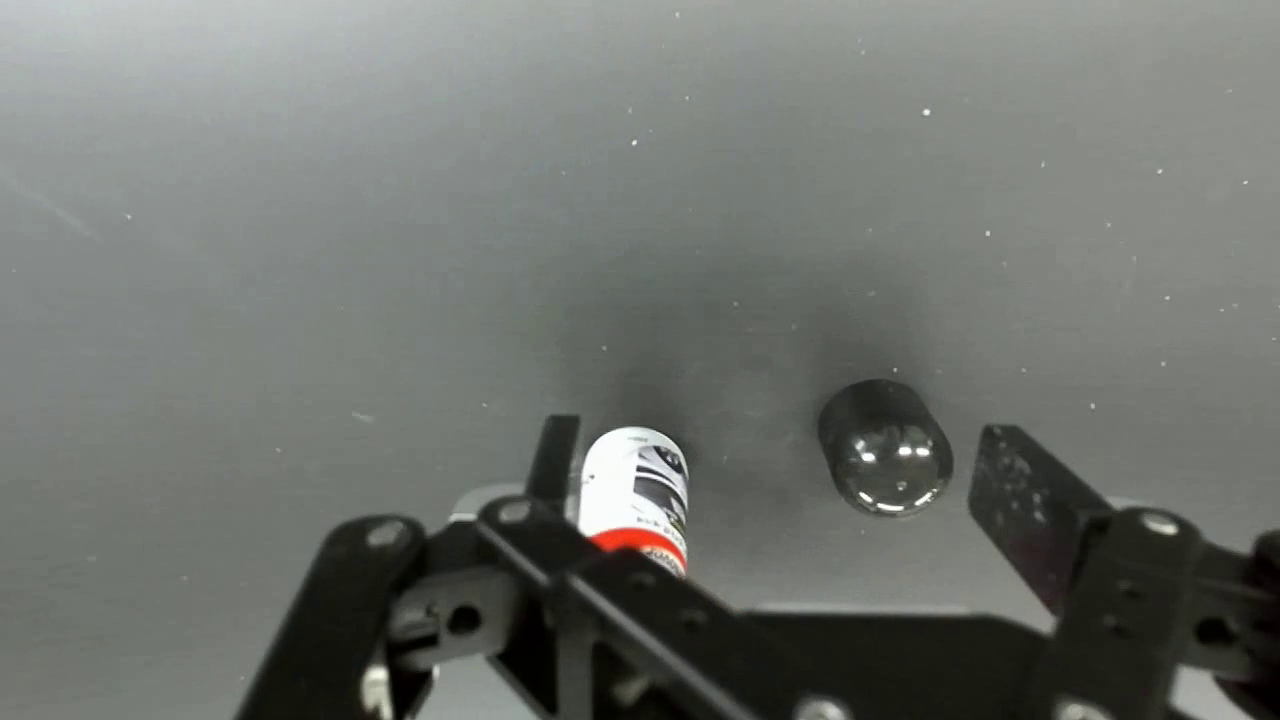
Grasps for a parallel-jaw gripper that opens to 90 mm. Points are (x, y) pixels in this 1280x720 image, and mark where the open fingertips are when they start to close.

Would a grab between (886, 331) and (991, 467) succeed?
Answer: No

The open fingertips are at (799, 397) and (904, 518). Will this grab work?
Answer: Yes

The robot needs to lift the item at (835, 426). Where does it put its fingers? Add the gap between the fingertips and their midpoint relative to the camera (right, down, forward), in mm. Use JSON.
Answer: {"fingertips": [[806, 472], [956, 408]], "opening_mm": 73, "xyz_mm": [109, 36, 340]}

